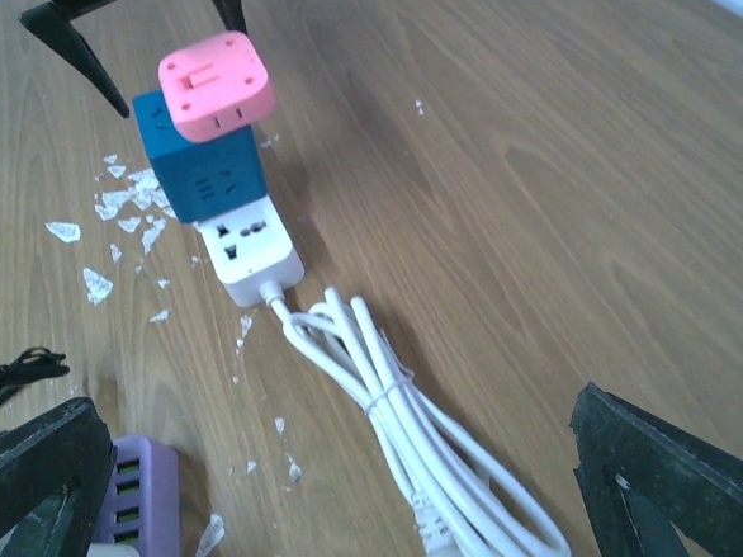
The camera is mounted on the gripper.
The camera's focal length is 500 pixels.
Prompt: Which of the blue cube-shaped socket block near column 212, row 176 or the pink plastic plug survives longer if the picture is cropped upward from its bottom?
Response: The pink plastic plug

Prompt: For a loop over y counting up from 0 in top-left-origin pixel coordinates, which is reached first, the blue cube-shaped socket block near column 212, row 176 or the pink plastic plug?
Response: The pink plastic plug

Prompt: To come at the pink plastic plug from its side facing away from the gripper, should you approach it from its left or right, in the camera's view?
Response: Left

